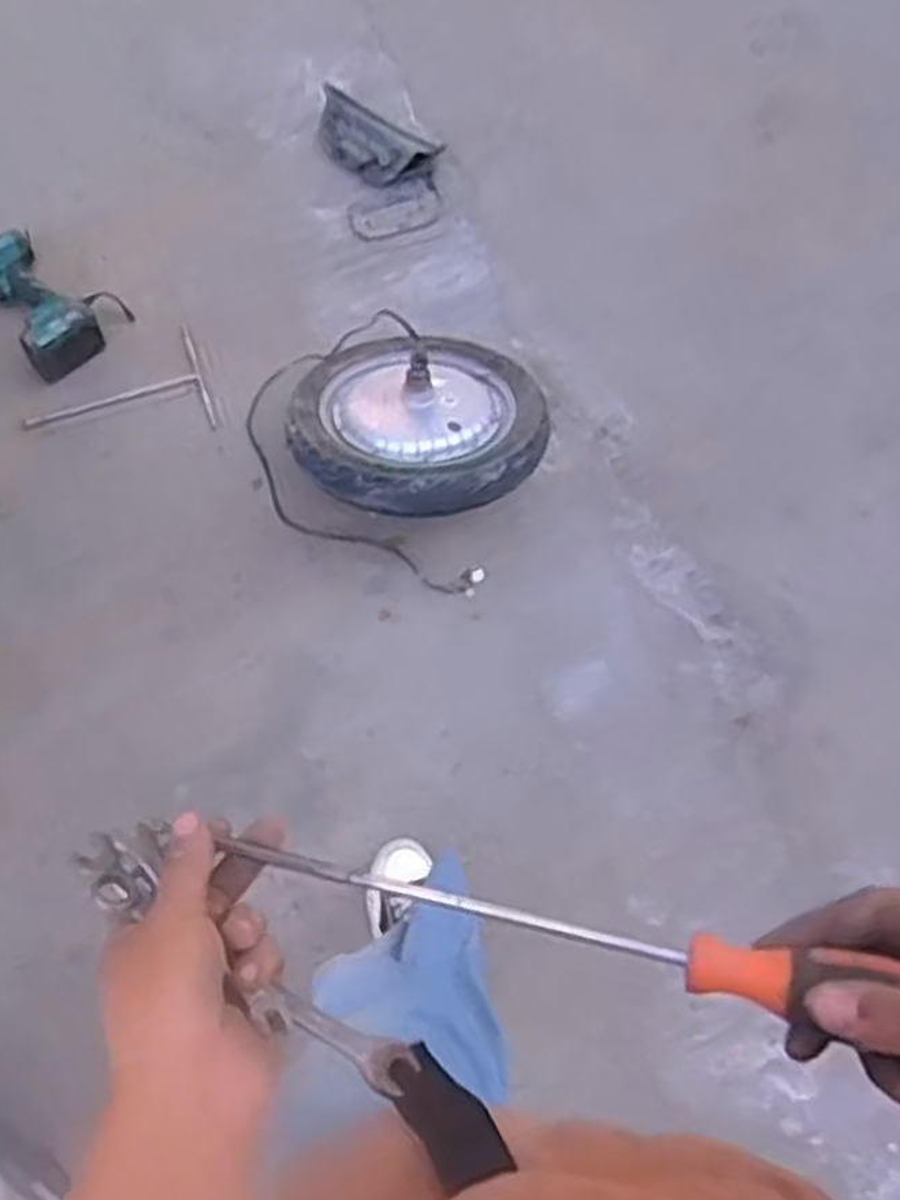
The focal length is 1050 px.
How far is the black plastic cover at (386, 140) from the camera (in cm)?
169.6
